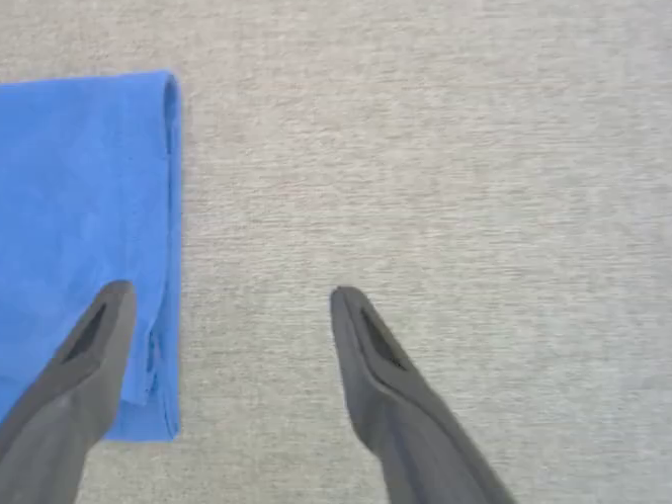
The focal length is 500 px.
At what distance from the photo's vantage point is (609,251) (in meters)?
0.20

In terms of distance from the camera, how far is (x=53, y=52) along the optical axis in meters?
0.17

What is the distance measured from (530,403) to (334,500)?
0.07 metres

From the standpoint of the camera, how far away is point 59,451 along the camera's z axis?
6.5cm

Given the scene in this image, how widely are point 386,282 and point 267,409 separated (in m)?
0.06

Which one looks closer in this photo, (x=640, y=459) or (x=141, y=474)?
(x=141, y=474)

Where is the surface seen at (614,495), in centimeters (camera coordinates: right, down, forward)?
(9.3, 8.3, 19.4)

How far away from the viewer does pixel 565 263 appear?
194 millimetres

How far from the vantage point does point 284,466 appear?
0.587ft

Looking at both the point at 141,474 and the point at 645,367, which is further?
the point at 645,367

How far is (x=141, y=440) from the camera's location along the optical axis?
167mm

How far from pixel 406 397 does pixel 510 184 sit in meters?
0.13

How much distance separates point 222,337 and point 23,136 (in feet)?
0.34

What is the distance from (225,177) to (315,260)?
44mm

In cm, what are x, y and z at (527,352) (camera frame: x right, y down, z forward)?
(6.4, 3.4, 19.1)

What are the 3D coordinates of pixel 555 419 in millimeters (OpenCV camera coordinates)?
(73, 57, 192)

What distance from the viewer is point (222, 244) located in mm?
176

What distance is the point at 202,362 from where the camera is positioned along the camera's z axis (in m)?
0.17

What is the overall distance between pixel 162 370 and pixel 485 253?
0.389 feet

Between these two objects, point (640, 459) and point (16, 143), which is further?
point (640, 459)

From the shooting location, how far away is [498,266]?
0.623 ft
